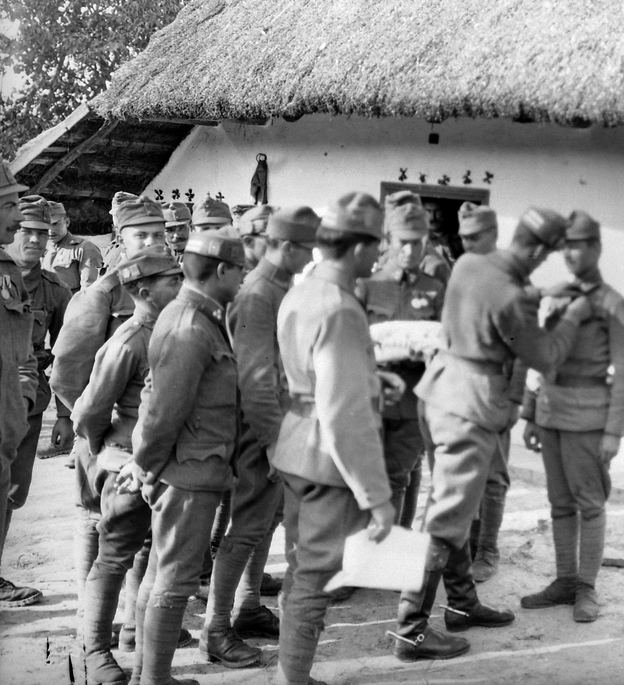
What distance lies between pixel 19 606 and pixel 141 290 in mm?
1879

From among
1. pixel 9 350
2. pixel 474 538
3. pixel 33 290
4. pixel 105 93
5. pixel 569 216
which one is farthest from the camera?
pixel 105 93

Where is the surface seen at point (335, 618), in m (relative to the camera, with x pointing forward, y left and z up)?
(4.55, -0.11, -1.33)

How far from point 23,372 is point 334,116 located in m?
3.09

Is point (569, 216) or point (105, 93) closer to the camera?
point (569, 216)

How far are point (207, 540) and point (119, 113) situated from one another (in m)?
5.99

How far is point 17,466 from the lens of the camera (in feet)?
17.1

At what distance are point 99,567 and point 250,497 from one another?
0.70 m

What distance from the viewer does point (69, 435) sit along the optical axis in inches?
271

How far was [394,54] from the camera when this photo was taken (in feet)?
19.8

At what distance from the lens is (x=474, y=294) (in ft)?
10.1

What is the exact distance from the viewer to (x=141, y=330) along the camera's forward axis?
12.8ft

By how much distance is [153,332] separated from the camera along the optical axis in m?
3.63

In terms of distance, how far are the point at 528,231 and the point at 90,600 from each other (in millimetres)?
2307

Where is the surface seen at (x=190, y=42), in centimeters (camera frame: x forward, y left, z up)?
(891, 114, 282)

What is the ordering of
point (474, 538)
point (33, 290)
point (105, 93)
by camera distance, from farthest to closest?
point (105, 93), point (33, 290), point (474, 538)

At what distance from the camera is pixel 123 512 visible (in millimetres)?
3824

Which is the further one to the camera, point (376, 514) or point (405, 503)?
point (405, 503)

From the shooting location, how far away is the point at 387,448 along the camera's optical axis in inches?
167

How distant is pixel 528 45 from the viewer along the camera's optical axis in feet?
15.9

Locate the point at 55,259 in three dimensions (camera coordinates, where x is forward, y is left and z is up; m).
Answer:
(8.09, 2.19, 0.71)

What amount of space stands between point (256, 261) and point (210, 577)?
169cm

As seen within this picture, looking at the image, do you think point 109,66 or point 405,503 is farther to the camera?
point 109,66
